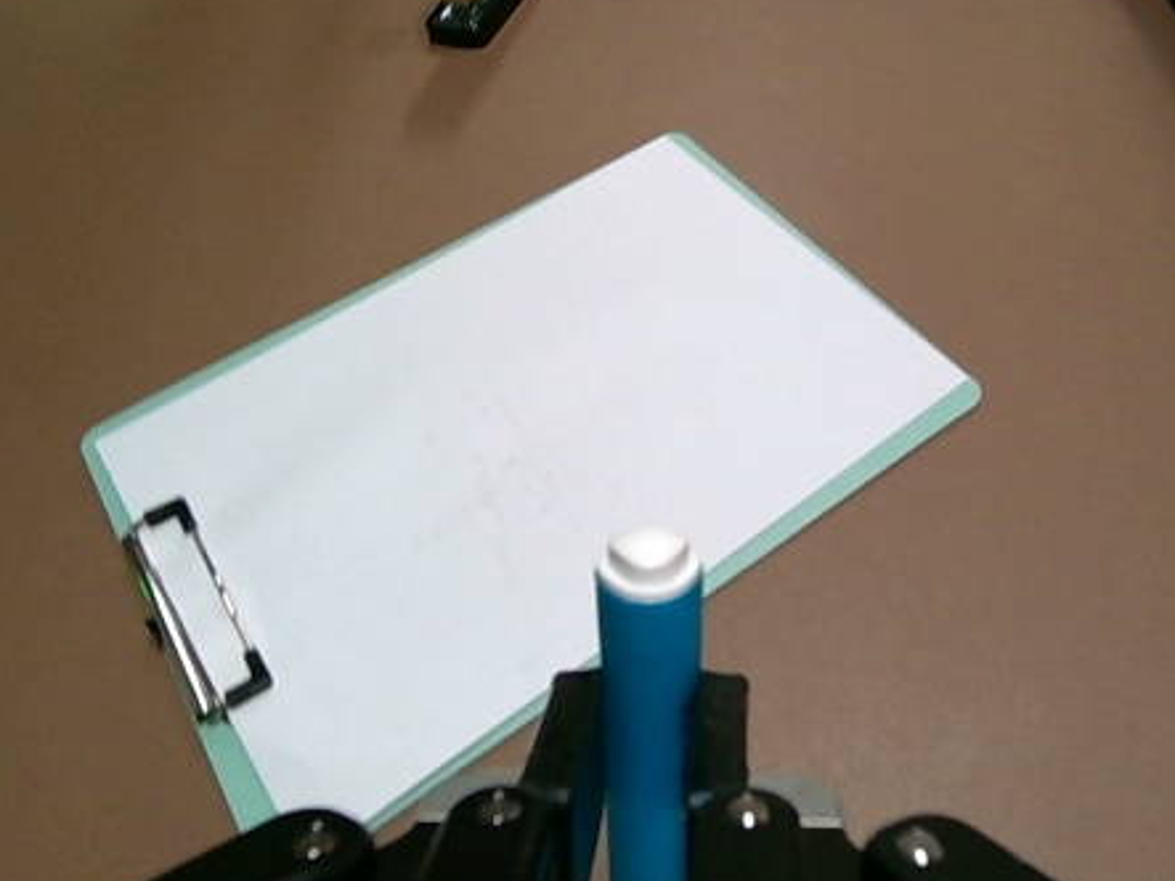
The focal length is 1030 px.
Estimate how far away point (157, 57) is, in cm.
60.8
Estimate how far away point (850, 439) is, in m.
0.408
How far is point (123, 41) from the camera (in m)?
0.621
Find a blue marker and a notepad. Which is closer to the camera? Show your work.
Blue marker: at (648, 574), depth ~ 14.2 cm
Notepad: at (412, 471), depth ~ 40.7 cm
Comparison: 14.2 < 40.7
Closer to the camera: blue marker
